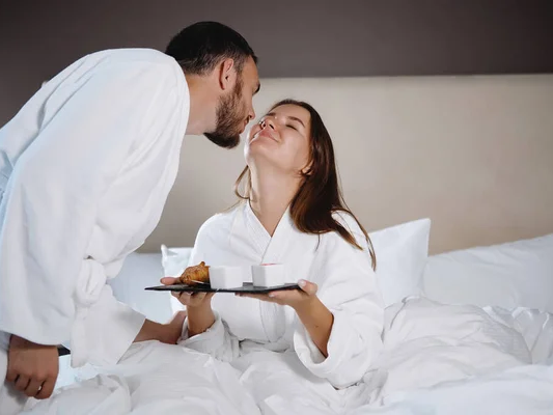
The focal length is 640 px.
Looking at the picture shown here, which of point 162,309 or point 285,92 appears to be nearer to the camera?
point 162,309

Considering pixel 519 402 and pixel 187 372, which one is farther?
pixel 187 372

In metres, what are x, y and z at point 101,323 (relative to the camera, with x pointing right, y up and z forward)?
(-0.43, -0.28, 1.56)

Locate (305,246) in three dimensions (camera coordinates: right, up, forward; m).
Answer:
(0.08, -0.11, 1.77)

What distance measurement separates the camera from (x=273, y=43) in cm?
298

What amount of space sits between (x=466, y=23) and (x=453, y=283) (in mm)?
1299

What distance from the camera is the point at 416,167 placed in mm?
2824

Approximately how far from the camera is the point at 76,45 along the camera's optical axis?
300 cm

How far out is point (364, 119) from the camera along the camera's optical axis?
2826 millimetres

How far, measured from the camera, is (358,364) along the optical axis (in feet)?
5.10

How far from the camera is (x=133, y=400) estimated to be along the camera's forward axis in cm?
132

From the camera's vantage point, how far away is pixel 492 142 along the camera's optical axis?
2.83m

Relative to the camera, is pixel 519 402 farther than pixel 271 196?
No

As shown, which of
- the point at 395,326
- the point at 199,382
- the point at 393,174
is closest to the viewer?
the point at 199,382

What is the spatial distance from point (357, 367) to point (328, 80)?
1607 millimetres

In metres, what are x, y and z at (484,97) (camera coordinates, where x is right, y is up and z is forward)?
(0.92, 0.49, 2.83)

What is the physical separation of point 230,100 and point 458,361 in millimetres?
892

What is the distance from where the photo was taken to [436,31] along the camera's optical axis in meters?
2.97

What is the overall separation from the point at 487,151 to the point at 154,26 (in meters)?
1.63

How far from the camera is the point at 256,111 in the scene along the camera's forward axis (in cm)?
283

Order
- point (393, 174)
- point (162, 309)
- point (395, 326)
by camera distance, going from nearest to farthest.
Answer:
point (395, 326) → point (162, 309) → point (393, 174)

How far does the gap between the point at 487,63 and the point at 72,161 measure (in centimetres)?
231

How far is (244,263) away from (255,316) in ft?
0.53
